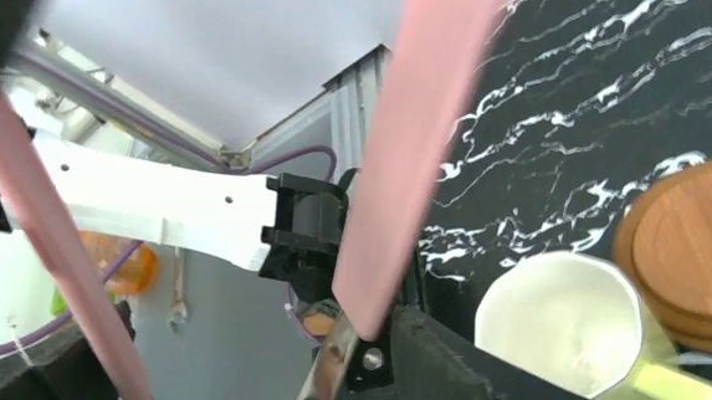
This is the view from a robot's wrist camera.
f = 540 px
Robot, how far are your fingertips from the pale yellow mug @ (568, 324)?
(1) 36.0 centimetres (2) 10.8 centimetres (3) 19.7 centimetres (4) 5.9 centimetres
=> (3)
